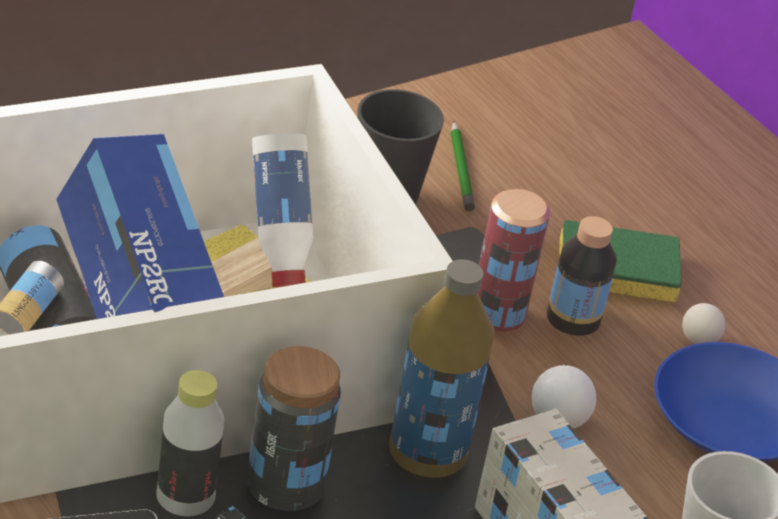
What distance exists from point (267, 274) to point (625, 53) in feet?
2.10

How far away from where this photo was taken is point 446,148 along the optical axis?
225.6cm

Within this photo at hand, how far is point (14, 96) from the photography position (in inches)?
133.65

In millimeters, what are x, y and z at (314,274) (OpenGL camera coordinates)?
(-70, -14, -2065)

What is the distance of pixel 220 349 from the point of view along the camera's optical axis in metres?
1.78

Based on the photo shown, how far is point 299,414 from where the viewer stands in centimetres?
175.3

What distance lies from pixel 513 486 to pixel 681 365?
284 millimetres

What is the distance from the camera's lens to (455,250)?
211.2 cm

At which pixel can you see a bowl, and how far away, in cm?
(722, 398), 200.9 cm

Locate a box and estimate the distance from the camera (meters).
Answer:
(134,229), 1.773 meters

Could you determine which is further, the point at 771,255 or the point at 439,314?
the point at 771,255

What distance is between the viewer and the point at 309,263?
2.08m

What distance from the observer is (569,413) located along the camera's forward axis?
1919 millimetres

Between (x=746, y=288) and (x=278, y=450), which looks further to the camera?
(x=746, y=288)

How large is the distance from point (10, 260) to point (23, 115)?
0.429 ft

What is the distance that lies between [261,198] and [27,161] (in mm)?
210

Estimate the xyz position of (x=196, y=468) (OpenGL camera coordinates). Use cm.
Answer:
(-15.5, -16.8, -177.5)

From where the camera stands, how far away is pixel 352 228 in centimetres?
199.5

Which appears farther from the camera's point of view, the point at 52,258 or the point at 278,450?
the point at 52,258
